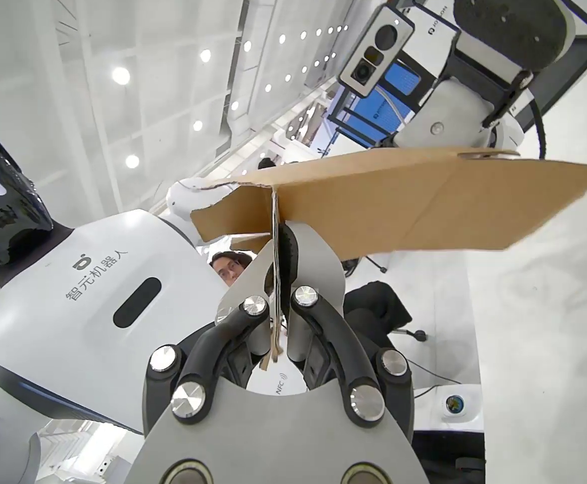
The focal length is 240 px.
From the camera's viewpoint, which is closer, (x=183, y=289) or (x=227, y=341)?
(x=227, y=341)

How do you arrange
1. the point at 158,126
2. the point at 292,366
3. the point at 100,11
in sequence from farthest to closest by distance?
the point at 158,126
the point at 100,11
the point at 292,366

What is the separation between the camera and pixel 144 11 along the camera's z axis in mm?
2221

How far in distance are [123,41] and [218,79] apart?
1640mm

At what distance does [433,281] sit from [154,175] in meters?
4.103

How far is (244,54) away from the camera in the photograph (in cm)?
383.7

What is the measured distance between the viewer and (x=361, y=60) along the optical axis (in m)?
0.188

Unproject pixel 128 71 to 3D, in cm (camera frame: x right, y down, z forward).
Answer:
(-188.7, -193.3, 248.0)

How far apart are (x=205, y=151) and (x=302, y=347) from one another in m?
5.010

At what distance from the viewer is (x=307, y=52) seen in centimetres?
495.4

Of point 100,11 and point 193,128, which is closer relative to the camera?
point 100,11

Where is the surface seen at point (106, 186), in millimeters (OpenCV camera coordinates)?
(-2521, -742, 3069)

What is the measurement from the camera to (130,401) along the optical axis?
26.0 centimetres

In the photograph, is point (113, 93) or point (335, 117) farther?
point (113, 93)

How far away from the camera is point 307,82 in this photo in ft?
17.880

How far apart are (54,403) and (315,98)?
6.142m

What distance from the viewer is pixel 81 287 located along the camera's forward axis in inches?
9.99

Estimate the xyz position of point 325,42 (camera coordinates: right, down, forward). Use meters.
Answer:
(0.714, -4.573, 5.082)

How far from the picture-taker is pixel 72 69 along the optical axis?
2.005 meters

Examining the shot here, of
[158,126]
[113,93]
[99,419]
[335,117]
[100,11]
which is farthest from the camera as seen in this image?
[158,126]

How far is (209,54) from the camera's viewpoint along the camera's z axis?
3245 mm

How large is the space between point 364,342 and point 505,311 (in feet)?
1.071

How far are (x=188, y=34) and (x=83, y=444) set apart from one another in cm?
553.1
